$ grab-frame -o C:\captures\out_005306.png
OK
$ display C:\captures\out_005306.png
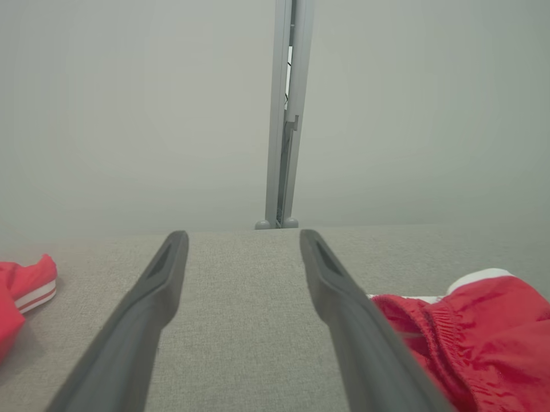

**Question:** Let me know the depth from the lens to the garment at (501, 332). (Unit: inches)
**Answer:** 8.1 in.

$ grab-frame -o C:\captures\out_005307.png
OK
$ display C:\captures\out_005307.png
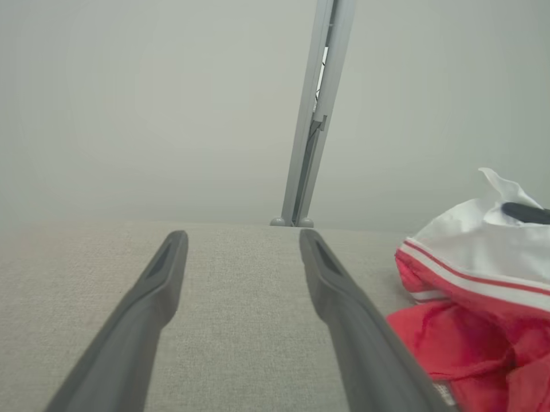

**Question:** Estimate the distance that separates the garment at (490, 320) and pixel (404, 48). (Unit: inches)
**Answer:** 22.6 in.

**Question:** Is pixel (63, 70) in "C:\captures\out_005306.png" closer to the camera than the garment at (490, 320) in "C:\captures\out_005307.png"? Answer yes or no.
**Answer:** No.

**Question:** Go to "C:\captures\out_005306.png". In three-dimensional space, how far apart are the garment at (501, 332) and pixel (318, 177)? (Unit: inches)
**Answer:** 21.6 in.

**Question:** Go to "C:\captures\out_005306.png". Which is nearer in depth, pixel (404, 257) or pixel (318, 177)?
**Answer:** Pixel (404, 257).

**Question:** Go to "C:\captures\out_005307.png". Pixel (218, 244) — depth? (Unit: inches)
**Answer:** 14.4 in.

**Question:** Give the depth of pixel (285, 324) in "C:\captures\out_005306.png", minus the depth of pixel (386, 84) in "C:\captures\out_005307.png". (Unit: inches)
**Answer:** -14.9 in.

